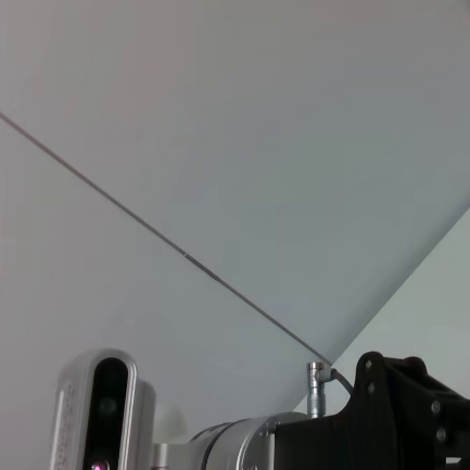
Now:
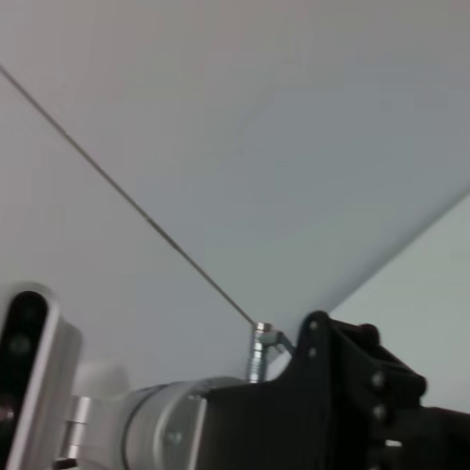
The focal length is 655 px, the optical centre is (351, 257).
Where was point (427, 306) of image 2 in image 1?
[461, 300]
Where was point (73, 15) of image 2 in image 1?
[91, 80]
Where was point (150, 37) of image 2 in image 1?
[163, 88]
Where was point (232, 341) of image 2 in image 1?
[281, 360]
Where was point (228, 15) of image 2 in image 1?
[232, 56]
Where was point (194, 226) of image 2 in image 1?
[230, 256]
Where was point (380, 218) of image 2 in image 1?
[404, 222]
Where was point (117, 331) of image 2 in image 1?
[173, 365]
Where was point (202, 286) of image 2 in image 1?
[245, 311]
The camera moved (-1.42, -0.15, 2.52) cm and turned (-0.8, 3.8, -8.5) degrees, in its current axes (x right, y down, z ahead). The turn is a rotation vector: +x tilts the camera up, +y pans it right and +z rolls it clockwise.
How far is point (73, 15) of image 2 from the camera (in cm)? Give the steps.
Same point in image 1: (91, 80)
Lens distortion: small
Without the rotation = (91, 80) rotated by (0.8, -3.8, 8.5) degrees = (69, 24)
Disparity in y = 24 - 15 = 9 px, too small to triangulate
Estimated depth ≈ 55.8 cm
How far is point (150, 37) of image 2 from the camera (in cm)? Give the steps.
Same point in image 1: (163, 88)
Lens distortion: small
Without the rotation = (163, 88) rotated by (0.8, -3.8, 8.5) degrees = (143, 45)
Disparity in y = 45 - 37 = 8 px, too small to triangulate
Estimated depth ≈ 58.4 cm
